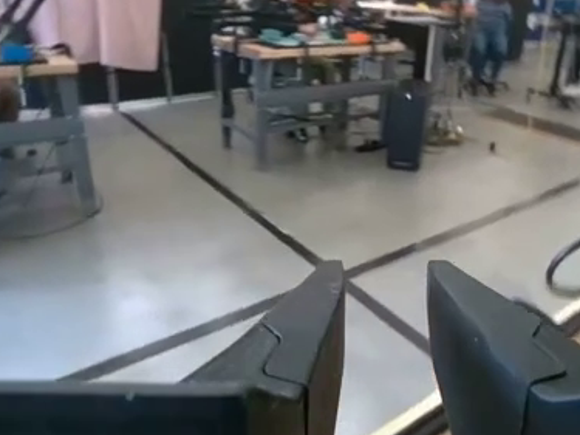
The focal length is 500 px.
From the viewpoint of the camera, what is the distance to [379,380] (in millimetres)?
1784

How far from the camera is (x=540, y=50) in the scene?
4.936 metres

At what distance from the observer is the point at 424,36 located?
384.0 cm

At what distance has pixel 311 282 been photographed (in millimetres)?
92

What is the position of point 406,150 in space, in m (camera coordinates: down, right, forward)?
(-0.491, 0.863, 3.624)

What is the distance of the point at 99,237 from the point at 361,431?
176.9 cm

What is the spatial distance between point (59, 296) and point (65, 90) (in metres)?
1.109

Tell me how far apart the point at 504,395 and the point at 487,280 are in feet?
8.200

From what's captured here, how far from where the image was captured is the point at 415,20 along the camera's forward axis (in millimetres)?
3805

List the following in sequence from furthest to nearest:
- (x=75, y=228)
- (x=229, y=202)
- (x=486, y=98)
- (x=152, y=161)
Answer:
(x=486, y=98)
(x=152, y=161)
(x=229, y=202)
(x=75, y=228)

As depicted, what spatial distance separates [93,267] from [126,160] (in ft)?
4.749

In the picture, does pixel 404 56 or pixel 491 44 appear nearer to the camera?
pixel 404 56

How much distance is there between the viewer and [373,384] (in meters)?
1.761

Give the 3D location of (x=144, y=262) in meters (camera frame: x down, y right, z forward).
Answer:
(0.214, -0.691, 2.516)

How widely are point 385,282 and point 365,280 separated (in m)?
0.095

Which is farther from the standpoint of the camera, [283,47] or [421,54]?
[421,54]

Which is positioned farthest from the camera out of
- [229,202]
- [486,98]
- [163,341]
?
[486,98]

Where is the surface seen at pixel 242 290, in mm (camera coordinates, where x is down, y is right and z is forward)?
(325, -207, 2304)

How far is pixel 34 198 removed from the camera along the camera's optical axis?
308.5 cm

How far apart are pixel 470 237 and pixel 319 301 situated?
2872mm

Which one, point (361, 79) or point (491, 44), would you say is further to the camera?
point (491, 44)

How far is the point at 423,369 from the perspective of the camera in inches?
71.98

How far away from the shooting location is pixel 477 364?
0.243ft
